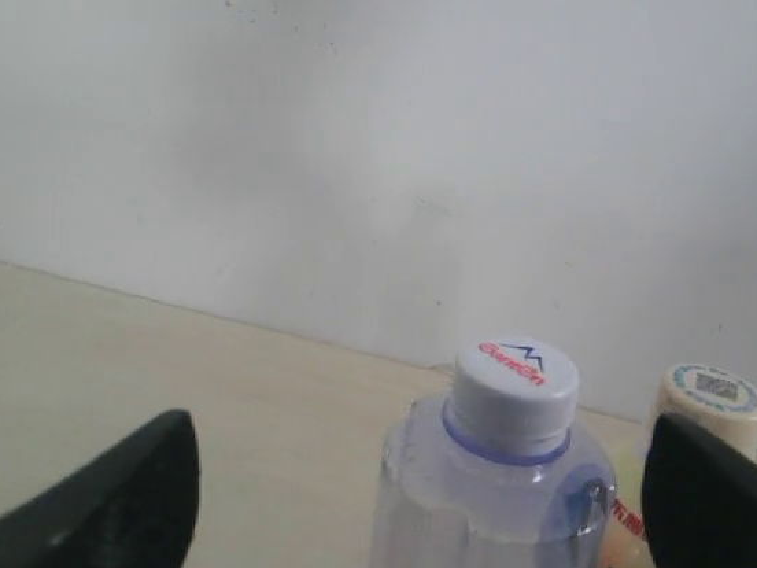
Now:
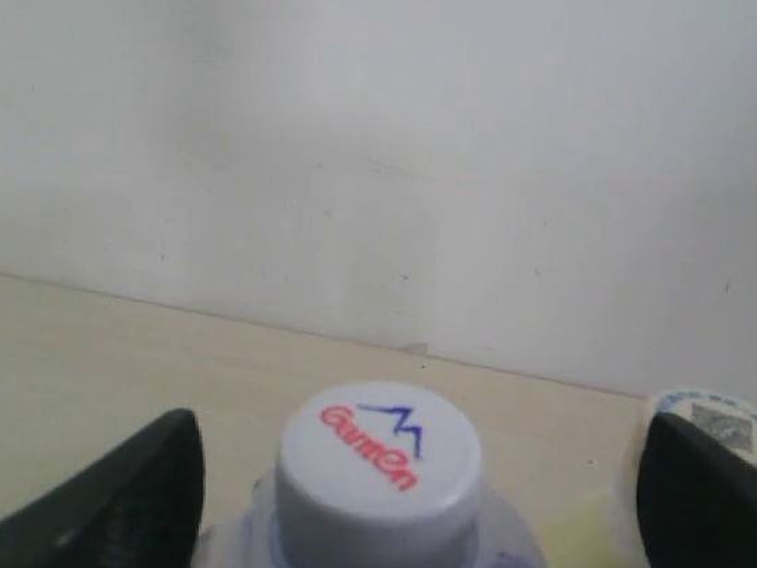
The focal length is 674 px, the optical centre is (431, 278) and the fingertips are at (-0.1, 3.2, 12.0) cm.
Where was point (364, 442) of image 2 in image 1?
[509, 361]
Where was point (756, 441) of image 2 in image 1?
[739, 395]
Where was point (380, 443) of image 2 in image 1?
[518, 362]
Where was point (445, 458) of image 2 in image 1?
[558, 373]
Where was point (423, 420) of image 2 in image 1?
[541, 354]
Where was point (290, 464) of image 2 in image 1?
[467, 369]
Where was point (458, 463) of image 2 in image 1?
[567, 376]
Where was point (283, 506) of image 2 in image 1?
[461, 395]
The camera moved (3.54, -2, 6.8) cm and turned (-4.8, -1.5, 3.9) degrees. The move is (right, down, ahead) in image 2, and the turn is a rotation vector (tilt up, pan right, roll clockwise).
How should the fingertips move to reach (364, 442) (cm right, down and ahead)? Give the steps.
Same point in image 1: (509, 361)
Lens distortion: small
Corrected for the turn = (509, 361) rotated by (4.8, 1.5, -3.9) degrees = (530, 298)
Parallax in x = 530 - 364 = 166 px
Pixels from centre = 530 - 431 = 99 px
Depth = (focal length * move right - pixels from centre * move ahead) / parallax = (674 * 3.54 - 99 * 6.8) / 166 = (2385.96 - 673.2) / 166 = 1712.76 / 166 = 10.3 cm
Right of the camera = (x - centre x) * depth / focal length = (364 - 431) * 10.3 / 674 = -1.0 cm
Down from the camera = (y - centre y) * depth / focal length = (442 - 278) * 10.3 / 674 = 2.5 cm
From the fingertips = (right, down, depth) - fingertips = (-1.0, 2.5, 10.3) - (-0.1, 3.2, 12.0) = (-0.9, -0.7, -1.7) cm
Between the fingers? maybe
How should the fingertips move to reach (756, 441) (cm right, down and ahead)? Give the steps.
Same point in image 1: (739, 395)
Lens distortion: small
Corrected for the turn = (739, 395) rotated by (4.8, 1.5, -3.9) degrees = (763, 317)
Parallax in y = 317 - 441 = -124 px
Pixels from centre = 317 - 278 = 39 px
Depth = (focal length * move down - pixels from centre * move ahead) / parallax = (674 * (-2) - 39 * 6.8) / (-124) = (-1348 - 265.2) / (-124) = -1613.2 / (-124) = 13.0 cm
Right of the camera = (x - centre x) * depth / focal length = (756 - 431) * 13.0 / 674 = 6.3 cm
Down from the camera = (y - centre y) * depth / focal length = (441 - 278) * 13.0 / 674 = 3.1 cm
From the fingertips = (right, down, depth) - fingertips = (6.3, 3.1, 13.0) - (-0.1, 3.2, 12.0) = (6.4, -0.1, 1.0) cm
Between the fingers? no
